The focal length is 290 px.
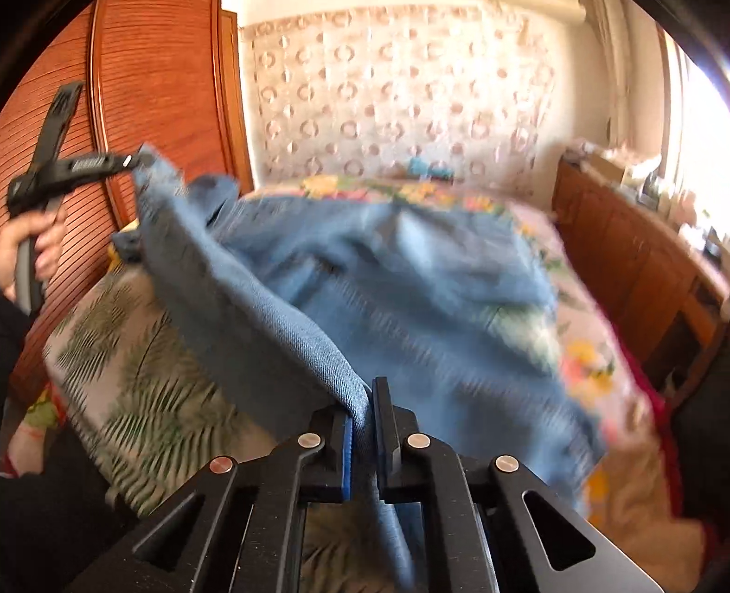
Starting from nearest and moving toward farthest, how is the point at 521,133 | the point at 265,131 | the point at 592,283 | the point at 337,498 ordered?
the point at 337,498
the point at 592,283
the point at 521,133
the point at 265,131

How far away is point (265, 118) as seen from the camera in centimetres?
191.8

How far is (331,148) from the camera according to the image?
198.8 centimetres

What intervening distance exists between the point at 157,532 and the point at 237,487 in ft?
0.090

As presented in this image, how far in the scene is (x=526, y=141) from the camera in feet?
5.219

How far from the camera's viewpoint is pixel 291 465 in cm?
6.6

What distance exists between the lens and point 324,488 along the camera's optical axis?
0.063 metres

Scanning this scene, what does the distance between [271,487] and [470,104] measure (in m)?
2.169

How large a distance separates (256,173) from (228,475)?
8.479 ft

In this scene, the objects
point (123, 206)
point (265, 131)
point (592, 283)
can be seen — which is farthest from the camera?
point (265, 131)

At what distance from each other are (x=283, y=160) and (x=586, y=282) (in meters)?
2.278

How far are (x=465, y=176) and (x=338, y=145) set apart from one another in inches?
36.95

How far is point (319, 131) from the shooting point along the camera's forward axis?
192.1 centimetres

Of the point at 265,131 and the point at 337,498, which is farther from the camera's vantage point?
the point at 265,131

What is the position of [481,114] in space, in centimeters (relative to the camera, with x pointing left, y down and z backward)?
(-78.3, -125.0, -160.1)

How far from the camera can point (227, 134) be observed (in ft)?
3.879

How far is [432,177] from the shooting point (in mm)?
1859

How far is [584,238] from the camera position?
1.341m

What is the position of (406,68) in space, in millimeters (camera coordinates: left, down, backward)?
(-281, -1555, -1538)

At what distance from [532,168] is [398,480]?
2.222 metres

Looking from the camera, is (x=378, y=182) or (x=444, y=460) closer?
(x=444, y=460)

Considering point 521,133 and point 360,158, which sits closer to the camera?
point 521,133

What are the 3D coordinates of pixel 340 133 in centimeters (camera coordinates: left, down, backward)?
(17.2, -119.8, -191.1)
